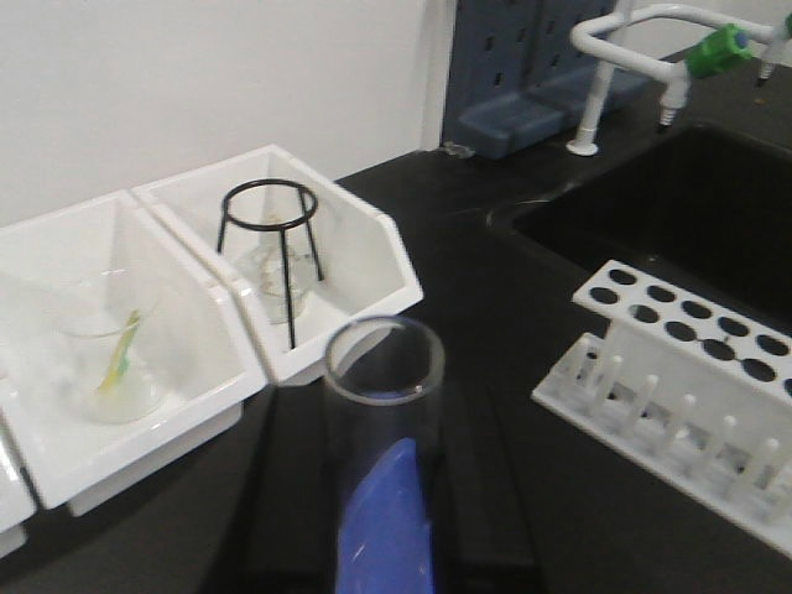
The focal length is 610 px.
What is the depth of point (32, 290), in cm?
53.2
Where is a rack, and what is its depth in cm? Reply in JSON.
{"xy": [681, 359], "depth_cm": 45.2}
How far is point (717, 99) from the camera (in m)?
1.089
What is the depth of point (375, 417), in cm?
10.2
